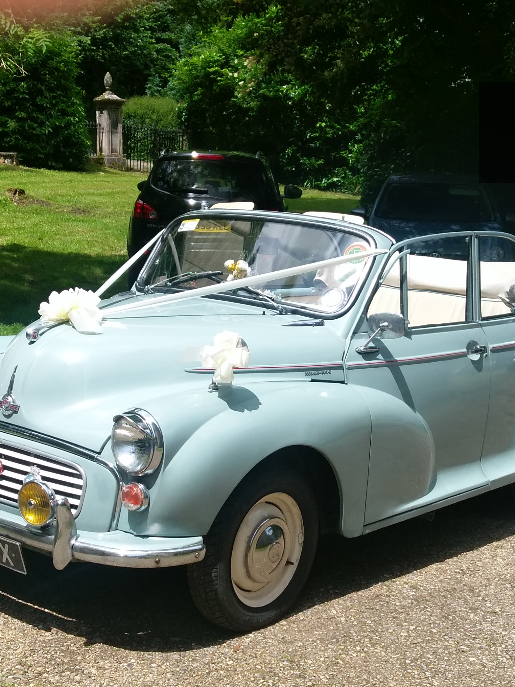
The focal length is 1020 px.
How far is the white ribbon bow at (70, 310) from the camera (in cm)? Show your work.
Edges: (40, 303), (102, 320)
Real size ≈ 28.3 cm
Apparent size = sqrt((102 - 40)^2 + (320 - 303)^2) = 64 px
Depth = focal length * real size / apparent size = 1020 * 28.3 / 64 = 451.0 cm
